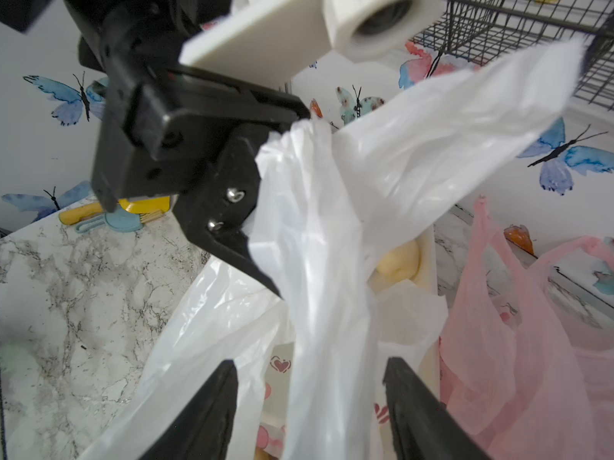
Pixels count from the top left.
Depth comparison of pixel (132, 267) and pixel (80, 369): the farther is pixel (132, 267).
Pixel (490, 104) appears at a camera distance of 7.4 cm.
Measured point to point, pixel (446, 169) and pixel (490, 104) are 2.0 cm apart.
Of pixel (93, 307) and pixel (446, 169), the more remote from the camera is pixel (93, 307).
